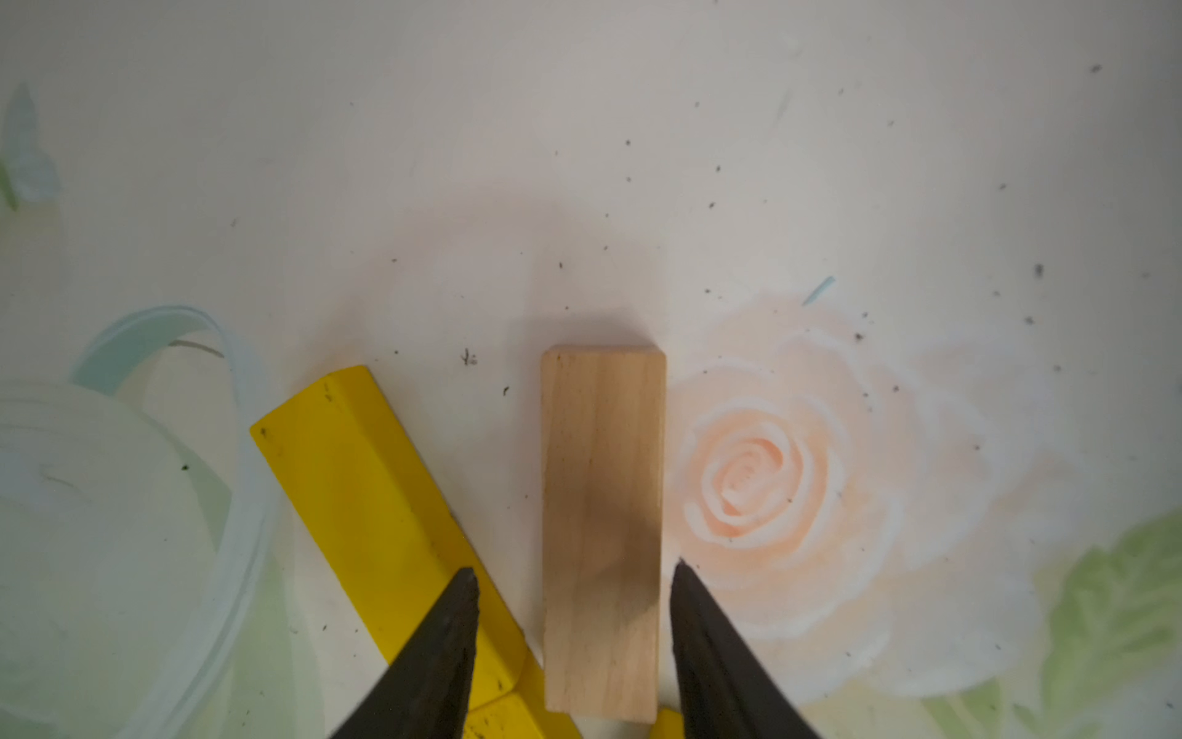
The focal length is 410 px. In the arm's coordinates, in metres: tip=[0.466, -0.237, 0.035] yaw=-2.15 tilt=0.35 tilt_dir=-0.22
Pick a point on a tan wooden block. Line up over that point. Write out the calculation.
Tan wooden block: at (601, 383)
Where the gripper would land: (584, 559)
Offset right in the picture ≈ 0.005 m
Offset up in the picture ≈ 0.044 m
Picture right, in the arm's axes = (cos(yaw), sin(yaw)) = (cos(-2.15), sin(-2.15)) = (-0.547, -0.837)
Picture up, in the arm's axes = (-sin(yaw), cos(yaw)) = (0.837, -0.547)
Move = offset right × picture right + offset up × picture up = 0.005 × (-0.547, -0.837) + 0.044 × (0.837, -0.547) = (0.034, -0.028) m
Goal = tip + move = (0.466, -0.237) + (0.034, -0.028) = (0.500, -0.265) m
Length of the move = √(0.034² + (-0.028)²) = 0.044 m
Lined up to begin with (within 0.02 m)? 0.044 ≥ 0.02, so no
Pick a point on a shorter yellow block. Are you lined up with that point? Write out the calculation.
Shorter yellow block: at (523, 709)
Where the gripper would land: (584, 559)
Offset right in the picture ≈ -0.016 m
Offset up in the picture ≈ -0.041 m
Picture right, in the arm's axes = (cos(yaw), sin(yaw)) = (cos(-2.15), sin(-2.15)) = (-0.547, -0.837)
Picture up, in the arm's axes = (-sin(yaw), cos(yaw)) = (0.837, -0.547)
Move = offset right × picture right + offset up × picture up = -0.016 × (-0.547, -0.837) + (-0.041) × (0.837, -0.547) = (-0.026, 0.036) m
Goal = tip + move = (0.466, -0.237) + (-0.026, 0.036) = (0.440, -0.201) m
Length of the move = √((-0.026)² + 0.036²) = 0.044 m
Lined up (within 0.02 m)? 0.044 ≥ 0.02, so no
